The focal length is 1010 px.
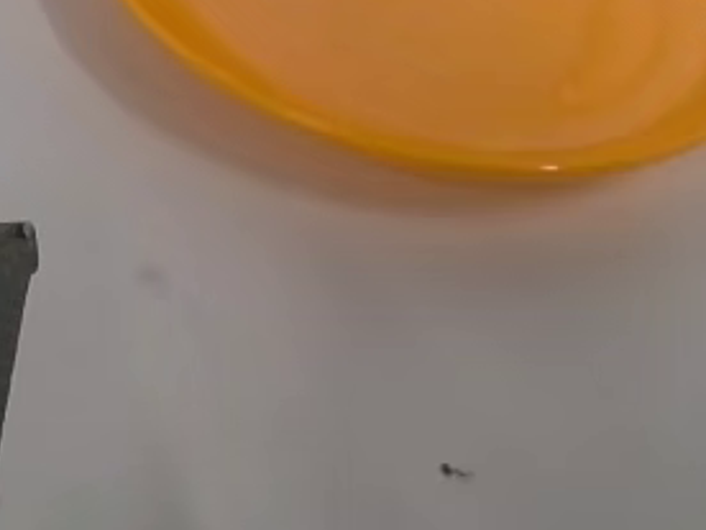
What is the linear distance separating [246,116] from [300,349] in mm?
67

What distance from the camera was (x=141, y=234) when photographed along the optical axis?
21.8cm

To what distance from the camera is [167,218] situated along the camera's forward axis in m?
0.22

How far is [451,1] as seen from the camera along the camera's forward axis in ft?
0.93

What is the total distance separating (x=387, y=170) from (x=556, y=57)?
2.58 inches

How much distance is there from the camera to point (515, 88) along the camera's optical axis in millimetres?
262

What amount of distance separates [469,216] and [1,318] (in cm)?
15.8

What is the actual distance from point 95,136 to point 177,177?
23 mm

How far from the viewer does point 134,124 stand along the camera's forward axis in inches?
9.33

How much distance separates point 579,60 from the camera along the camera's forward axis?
0.27m

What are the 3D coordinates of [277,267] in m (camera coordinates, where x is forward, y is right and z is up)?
(0.219, -0.016, 0.000)

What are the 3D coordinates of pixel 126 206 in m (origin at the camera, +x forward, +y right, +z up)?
(0.222, -0.050, 0.013)

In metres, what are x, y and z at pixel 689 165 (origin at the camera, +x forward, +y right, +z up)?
(0.266, 0.087, 0.026)

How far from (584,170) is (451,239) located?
0.04 meters

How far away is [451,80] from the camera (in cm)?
25.8

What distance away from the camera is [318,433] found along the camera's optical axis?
0.645 ft

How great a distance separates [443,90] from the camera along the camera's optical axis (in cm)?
25.5

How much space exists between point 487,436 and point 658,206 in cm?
8.7
